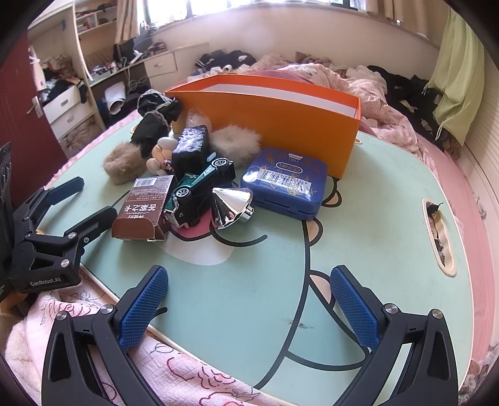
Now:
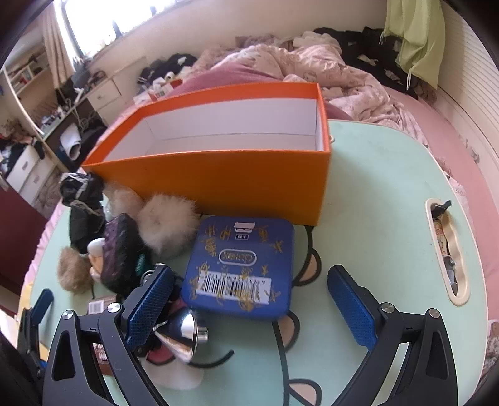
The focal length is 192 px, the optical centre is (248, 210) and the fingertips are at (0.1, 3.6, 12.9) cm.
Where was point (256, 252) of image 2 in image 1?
[302, 168]
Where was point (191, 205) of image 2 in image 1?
[258, 137]
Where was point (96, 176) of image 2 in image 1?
[179, 101]
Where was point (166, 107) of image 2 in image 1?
[240, 79]
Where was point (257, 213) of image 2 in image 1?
[304, 153]
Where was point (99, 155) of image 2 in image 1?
[187, 88]
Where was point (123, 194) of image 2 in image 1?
[200, 119]
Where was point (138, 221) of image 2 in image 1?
[210, 136]
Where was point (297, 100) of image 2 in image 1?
[342, 105]
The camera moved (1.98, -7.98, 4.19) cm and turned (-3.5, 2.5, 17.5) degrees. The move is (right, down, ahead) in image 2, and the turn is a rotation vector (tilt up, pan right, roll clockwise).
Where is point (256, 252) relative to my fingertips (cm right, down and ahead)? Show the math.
Same point in image 1: (302, 168)
Lens distortion: small
Without the rotation = (302, 168) rotated by (3.5, -2.5, -17.5) degrees = (277, 143)
Disparity in y = 143 − 252 = -109 px
Pixels from centre = 143 − 210 = -67 px
Depth = (focal length × move down − pixels from centre × move ahead) ÷ disparity = (192 × (-7.98) − (-67) × 4.19) ÷ (-109) = (-1532.16 − (-280.73)) ÷ (-109) = -1251.43 ÷ (-109) = 11.5 cm
Right of the camera = (x − centre x) × depth ÷ focal length = (256 − 248) × 11.5 ÷ 192 = 0.5 cm
Down from the camera = (y − centre y) × depth ÷ focal length = (252 − 210) × 11.5 ÷ 192 = 2.5 cm
From the fingertips = (right, down, depth) − fingertips = (0.5, 2.5, 11.5) − (0.1, 3.6, 12.9) = (0.4, -1.1, -1.4) cm
Between the fingers? maybe
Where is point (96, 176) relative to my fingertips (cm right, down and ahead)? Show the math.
Same point in image 1: (179, 101)
Lens distortion: too large to triangulate
Depth by eye ≈ 14.4 cm
Right of the camera ≈ -15.2 cm
Down from the camera ≈ -3.4 cm
From the fingertips = (right, down, depth) − fingertips = (-15.2, -3.4, 14.4) − (0.1, 3.6, 12.9) = (-15.3, -7.0, 1.5) cm
Between the fingers? no
